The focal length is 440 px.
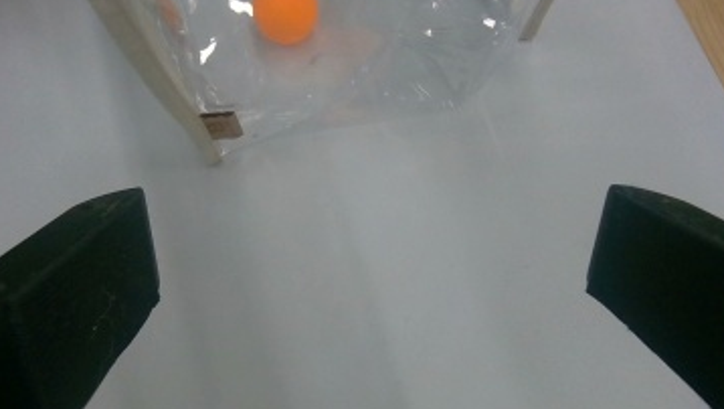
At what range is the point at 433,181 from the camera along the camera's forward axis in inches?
10.93

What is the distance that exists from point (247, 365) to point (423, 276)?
0.116 metres

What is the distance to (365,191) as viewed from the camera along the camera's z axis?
275 millimetres

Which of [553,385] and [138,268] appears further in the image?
[553,385]

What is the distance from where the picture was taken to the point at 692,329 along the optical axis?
0.236 ft

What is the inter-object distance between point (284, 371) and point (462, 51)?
23.1 cm

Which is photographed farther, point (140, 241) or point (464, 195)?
point (464, 195)

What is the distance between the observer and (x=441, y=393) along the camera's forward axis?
0.255 metres

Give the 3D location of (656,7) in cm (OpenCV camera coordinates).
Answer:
(19.9, -13.3, 30.7)

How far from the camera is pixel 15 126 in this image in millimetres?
271

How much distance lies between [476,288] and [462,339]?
0.102 feet

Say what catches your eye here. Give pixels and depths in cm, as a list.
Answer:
- ball (286, 9): 26.8 cm

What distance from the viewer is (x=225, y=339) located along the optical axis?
0.254 meters

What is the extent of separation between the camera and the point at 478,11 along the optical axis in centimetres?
29.9

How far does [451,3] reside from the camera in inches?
11.81

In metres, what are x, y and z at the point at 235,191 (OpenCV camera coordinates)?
(-0.079, -0.008, 0.270)
